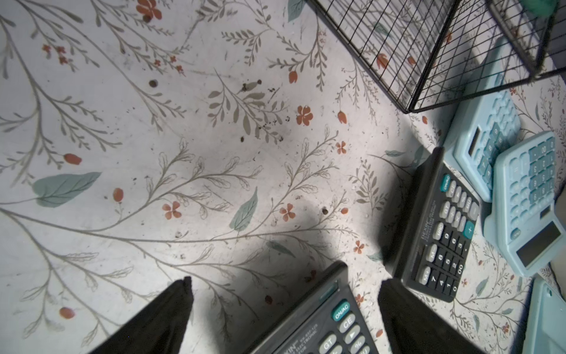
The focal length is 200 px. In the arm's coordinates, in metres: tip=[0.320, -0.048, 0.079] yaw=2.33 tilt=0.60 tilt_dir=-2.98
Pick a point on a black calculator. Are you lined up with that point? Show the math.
Black calculator: at (425, 260)
Going straight down, the gripper lands at: (252, 245)
Offset right in the picture ~ 0.165 m
Offset up in the picture ~ -0.024 m
Picture right, in the arm's axes = (cos(yaw), sin(yaw)) = (cos(2.33), sin(2.33)) = (-0.688, 0.725)
Picture up, in the arm's axes = (-sin(yaw), cos(yaw)) = (-0.725, -0.688)
Move = offset right * picture right + offset up * picture up = 0.165 * (-0.688, 0.725) + (-0.024) * (-0.725, -0.688) = (-0.096, 0.136) m
Target = tip + move = (0.320, -0.048) + (-0.096, 0.136) = (0.224, 0.088) m
Length of the move = sqrt((-0.096)**2 + 0.136**2) = 0.166 m
Lined up (within 0.02 m)? 0.166 >= 0.02, so no
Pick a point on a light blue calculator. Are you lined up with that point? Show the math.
Light blue calculator: at (486, 123)
Going straight down, the gripper lands at: (252, 245)
Offset right in the picture ~ 0.258 m
Offset up in the picture ~ 0.108 m
Picture right, in the arm's axes = (cos(yaw), sin(yaw)) = (cos(2.33), sin(2.33)) = (-0.688, 0.725)
Picture up, in the arm's axes = (-sin(yaw), cos(yaw)) = (-0.725, -0.688)
Move = offset right * picture right + offset up * picture up = 0.258 * (-0.688, 0.725) + 0.108 * (-0.725, -0.688) = (-0.256, 0.113) m
Target = tip + move = (0.320, -0.048) + (-0.256, 0.113) = (0.064, 0.065) m
Length of the move = sqrt((-0.256)**2 + 0.113**2) = 0.280 m
Lined up (within 0.02 m)? 0.280 >= 0.02, so no
